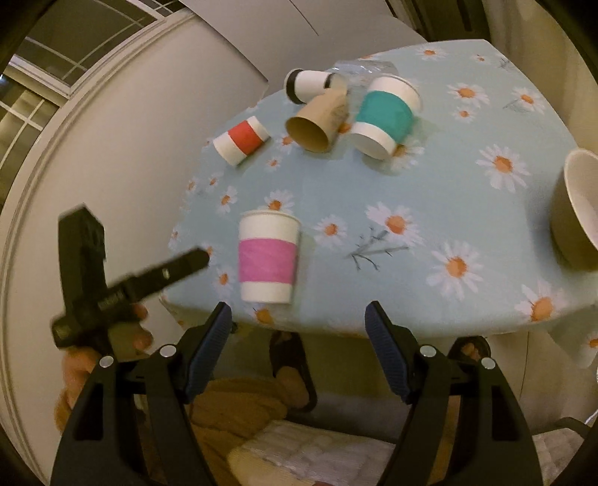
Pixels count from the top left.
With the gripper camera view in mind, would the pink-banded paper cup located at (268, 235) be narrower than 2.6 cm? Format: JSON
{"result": false}
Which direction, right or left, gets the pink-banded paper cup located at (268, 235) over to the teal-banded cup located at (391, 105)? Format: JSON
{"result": "right"}
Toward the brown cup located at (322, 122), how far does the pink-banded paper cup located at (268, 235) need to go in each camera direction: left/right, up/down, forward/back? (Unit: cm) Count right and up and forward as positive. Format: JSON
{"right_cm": 6.1, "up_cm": 14.6, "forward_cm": 2.9}
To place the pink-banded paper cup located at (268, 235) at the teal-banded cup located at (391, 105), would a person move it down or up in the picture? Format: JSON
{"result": "up"}
